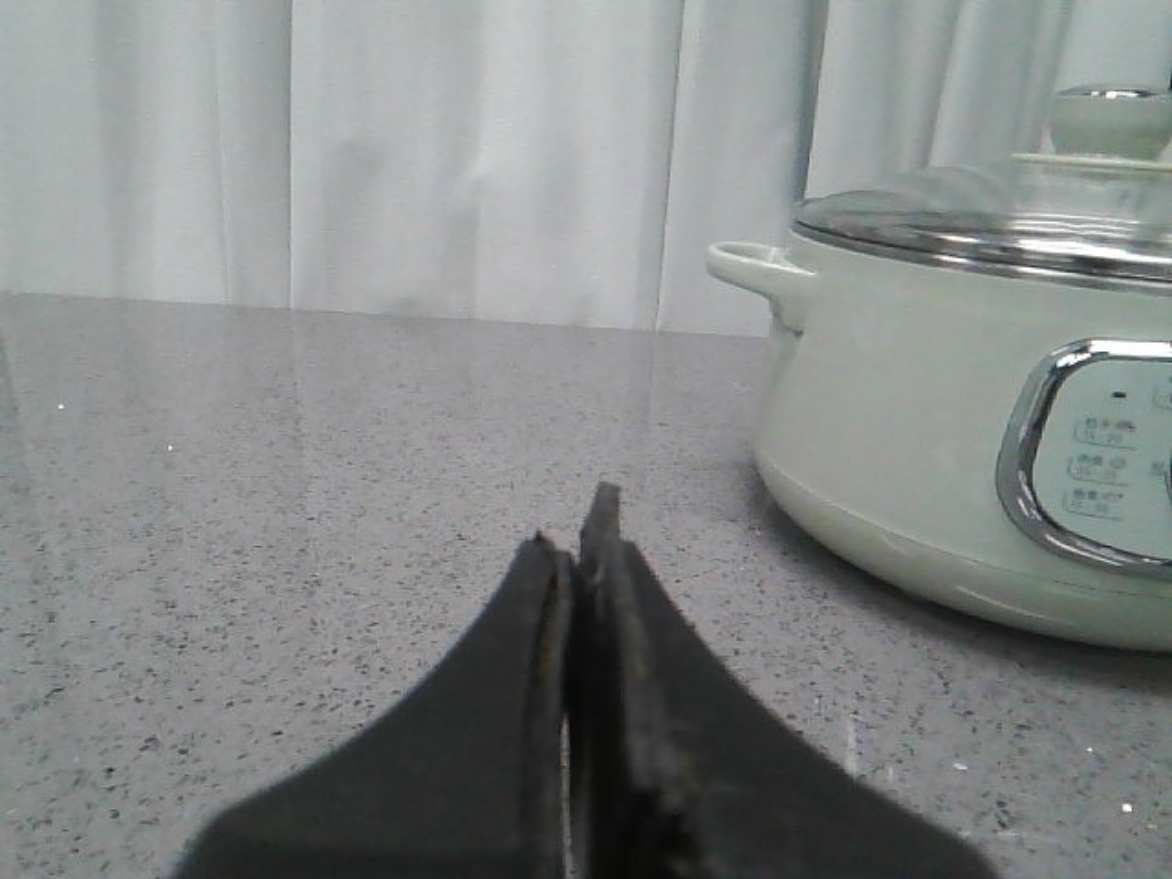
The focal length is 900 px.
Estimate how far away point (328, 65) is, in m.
0.714
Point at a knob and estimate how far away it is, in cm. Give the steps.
Position in the image: (1108, 119)
Opposite edges: (1108, 155), (1113, 89)
Apparent span = √((1113 − 1108)² + (155 − 89)²) = 66 px
Real span ≈ 2.4 cm
Distance from the camera = focal length × real span / apparent span = 900 × 2.4 / 66 = 32.7 cm
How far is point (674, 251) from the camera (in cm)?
76.7
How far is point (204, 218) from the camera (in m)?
0.755
